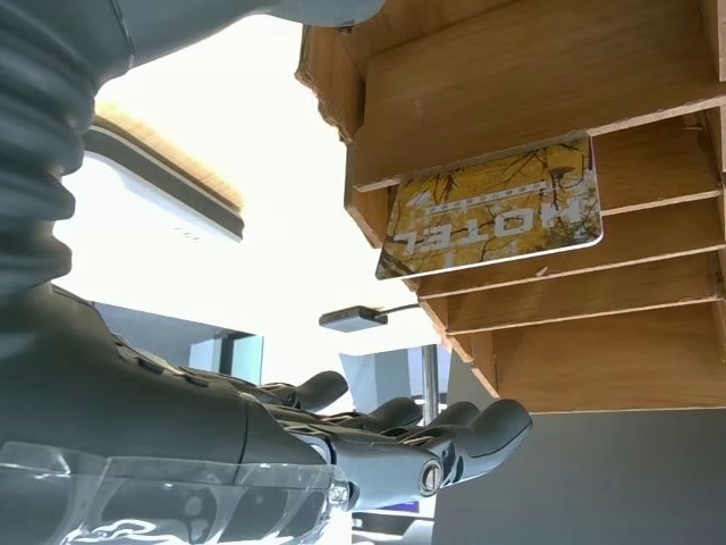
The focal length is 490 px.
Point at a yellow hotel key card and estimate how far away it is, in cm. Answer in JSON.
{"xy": [492, 210], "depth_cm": 12.5}
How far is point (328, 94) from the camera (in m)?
0.16
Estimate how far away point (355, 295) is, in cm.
54.8
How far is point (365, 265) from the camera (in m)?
0.46
